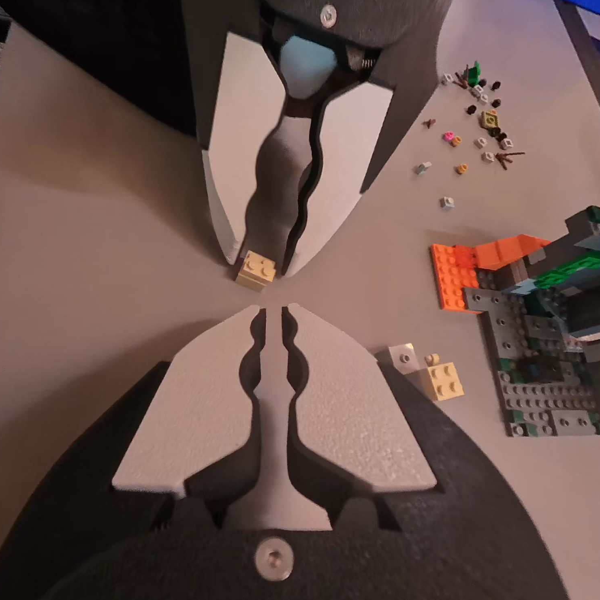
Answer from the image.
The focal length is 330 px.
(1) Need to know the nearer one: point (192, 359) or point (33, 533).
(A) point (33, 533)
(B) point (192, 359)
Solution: (A)
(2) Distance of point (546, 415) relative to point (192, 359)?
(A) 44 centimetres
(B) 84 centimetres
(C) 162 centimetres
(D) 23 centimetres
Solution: (D)
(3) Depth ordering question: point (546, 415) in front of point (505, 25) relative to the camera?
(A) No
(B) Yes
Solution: (B)
